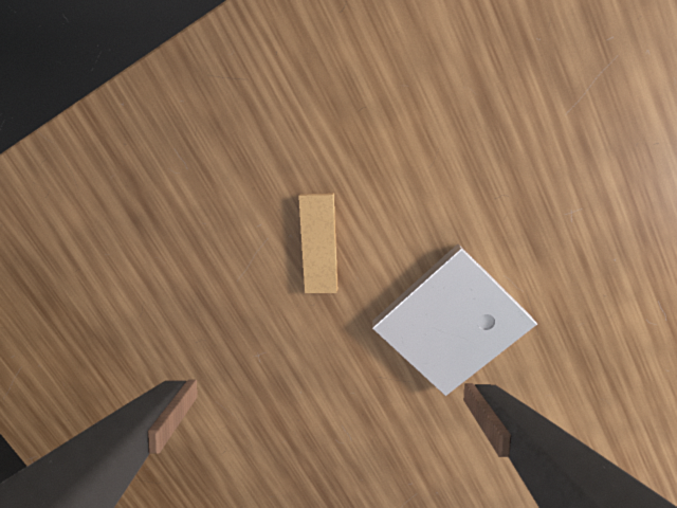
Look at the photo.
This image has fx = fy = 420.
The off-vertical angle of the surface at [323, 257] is 90 degrees.
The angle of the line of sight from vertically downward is 17 degrees.
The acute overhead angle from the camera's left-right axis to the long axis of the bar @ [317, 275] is 88 degrees.
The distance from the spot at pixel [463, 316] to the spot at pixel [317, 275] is 10.7 cm.
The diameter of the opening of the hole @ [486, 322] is 1.2 cm.
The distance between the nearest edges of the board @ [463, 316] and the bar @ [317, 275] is 3.6 cm.
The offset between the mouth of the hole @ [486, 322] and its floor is 0.3 cm.
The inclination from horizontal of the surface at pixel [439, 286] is 0 degrees.
